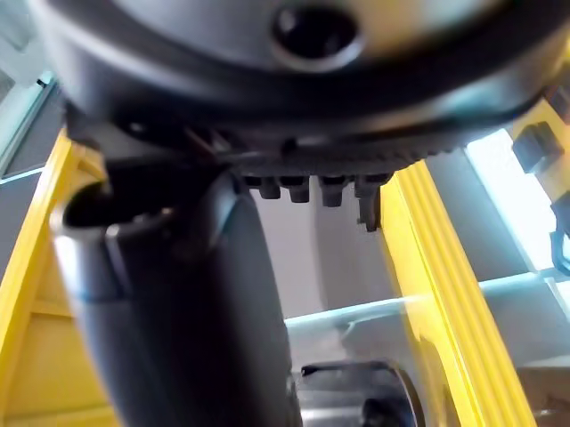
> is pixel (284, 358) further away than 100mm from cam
No
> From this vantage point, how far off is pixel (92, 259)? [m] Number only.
0.048
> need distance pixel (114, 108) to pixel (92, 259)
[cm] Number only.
2.8
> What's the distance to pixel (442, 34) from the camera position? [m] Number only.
0.046
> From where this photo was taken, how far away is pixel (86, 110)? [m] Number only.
0.051
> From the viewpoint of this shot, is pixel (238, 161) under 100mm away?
Yes
